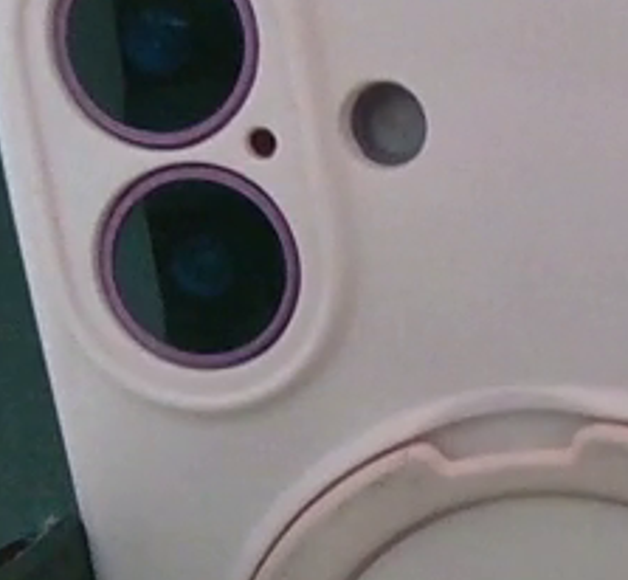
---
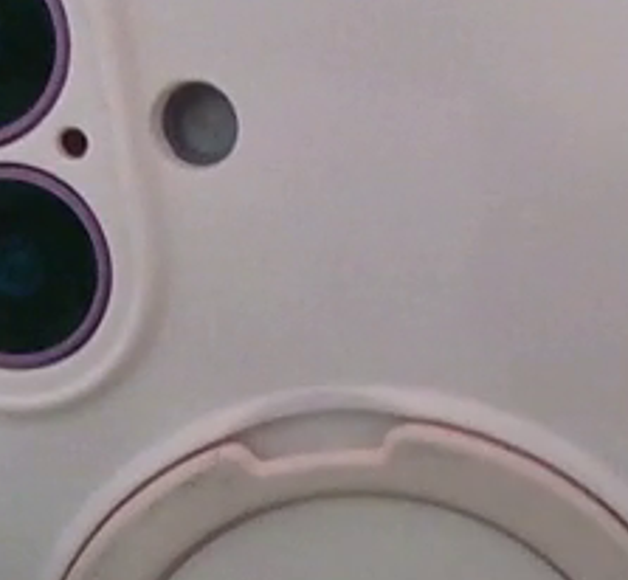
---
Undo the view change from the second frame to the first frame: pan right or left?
right
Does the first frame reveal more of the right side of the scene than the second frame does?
no
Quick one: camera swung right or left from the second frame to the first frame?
left
